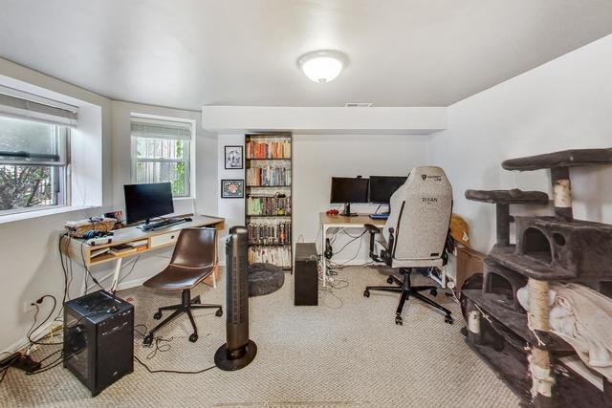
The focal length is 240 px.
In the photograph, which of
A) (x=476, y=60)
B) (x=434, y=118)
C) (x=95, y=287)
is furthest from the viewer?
(x=434, y=118)

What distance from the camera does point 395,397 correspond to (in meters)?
1.44

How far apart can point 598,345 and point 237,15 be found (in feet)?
8.30

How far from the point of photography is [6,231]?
5.72 ft

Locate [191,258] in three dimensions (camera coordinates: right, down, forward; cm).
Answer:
(-115, 55, 238)

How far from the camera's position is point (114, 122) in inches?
105

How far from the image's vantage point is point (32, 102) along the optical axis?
6.80 feet

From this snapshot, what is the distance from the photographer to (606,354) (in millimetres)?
1179

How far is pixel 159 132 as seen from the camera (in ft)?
9.96

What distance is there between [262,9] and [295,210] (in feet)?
8.18

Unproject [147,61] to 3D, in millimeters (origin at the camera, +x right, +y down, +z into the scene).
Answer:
(-1209, -1088, 1810)

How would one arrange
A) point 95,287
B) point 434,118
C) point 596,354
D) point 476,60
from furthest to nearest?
point 434,118, point 95,287, point 476,60, point 596,354

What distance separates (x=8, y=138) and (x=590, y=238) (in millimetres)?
4095

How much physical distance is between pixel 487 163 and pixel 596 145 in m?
0.86

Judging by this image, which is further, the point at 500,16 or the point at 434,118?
the point at 434,118

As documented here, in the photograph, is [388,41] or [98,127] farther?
[98,127]

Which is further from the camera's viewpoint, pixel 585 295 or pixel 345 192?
pixel 345 192

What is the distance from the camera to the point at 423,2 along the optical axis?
1197 millimetres

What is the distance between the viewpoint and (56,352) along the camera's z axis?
1800mm

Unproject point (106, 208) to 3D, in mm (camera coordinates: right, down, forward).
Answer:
(-2215, 53, 2633)

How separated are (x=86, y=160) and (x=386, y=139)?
3.65m

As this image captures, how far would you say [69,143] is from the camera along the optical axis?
8.08 ft

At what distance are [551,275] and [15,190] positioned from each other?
156 inches
